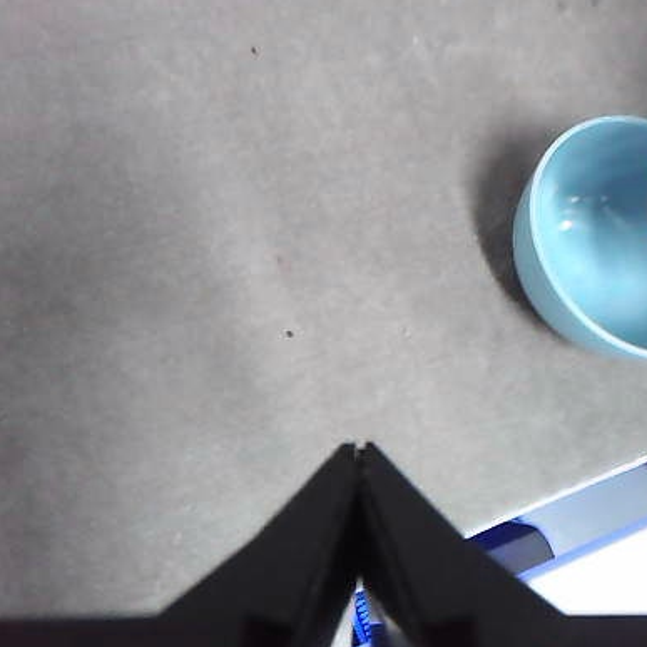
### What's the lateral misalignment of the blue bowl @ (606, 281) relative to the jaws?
Maybe 13.1 cm to the right.

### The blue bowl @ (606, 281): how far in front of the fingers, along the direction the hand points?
I'd say 28.0 cm.

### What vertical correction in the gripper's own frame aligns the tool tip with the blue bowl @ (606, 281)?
You'd move 5.4 cm down.

